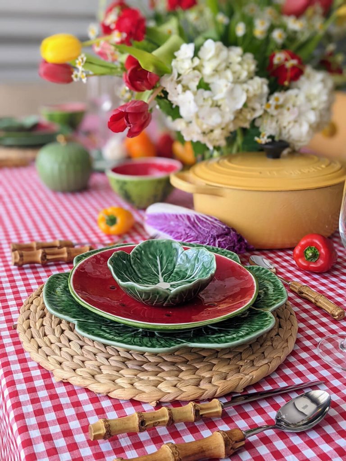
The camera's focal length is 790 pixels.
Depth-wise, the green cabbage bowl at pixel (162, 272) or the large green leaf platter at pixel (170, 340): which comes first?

The large green leaf platter.

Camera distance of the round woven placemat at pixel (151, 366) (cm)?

Around 98.1 cm.

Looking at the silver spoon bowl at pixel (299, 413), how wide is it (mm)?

Around 40 mm.

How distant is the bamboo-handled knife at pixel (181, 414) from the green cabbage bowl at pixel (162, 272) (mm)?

Around 275 mm.

